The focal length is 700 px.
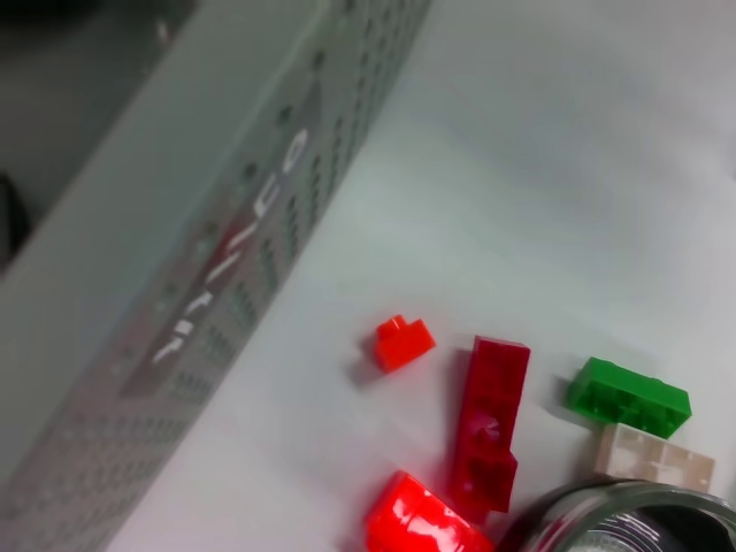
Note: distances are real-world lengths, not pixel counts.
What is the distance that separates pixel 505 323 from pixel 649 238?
56 mm

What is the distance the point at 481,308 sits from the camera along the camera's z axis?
221 millimetres

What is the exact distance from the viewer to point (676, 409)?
0.675 ft

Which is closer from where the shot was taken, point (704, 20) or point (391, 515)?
point (391, 515)

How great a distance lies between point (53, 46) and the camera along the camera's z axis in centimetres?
22.0

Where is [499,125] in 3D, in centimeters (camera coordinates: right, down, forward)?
(4.6, -5.1, 23.2)

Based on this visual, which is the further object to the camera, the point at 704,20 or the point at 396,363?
the point at 704,20

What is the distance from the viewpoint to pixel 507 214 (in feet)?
0.745

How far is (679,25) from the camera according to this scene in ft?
0.799

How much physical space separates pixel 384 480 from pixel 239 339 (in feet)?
0.200

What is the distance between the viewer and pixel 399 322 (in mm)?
212

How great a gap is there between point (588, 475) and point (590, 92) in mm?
125

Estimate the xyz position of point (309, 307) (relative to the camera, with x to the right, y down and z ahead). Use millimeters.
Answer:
(-16, 8, 216)

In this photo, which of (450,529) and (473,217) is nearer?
(450,529)

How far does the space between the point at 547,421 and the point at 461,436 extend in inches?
1.16

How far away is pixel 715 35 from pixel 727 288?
0.292 feet

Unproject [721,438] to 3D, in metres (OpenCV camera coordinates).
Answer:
(0.112, 0.049, 0.220)

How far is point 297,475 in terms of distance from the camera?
0.680ft

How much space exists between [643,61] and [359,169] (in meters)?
0.105

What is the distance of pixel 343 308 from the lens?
217 millimetres

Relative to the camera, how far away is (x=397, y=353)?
0.205m
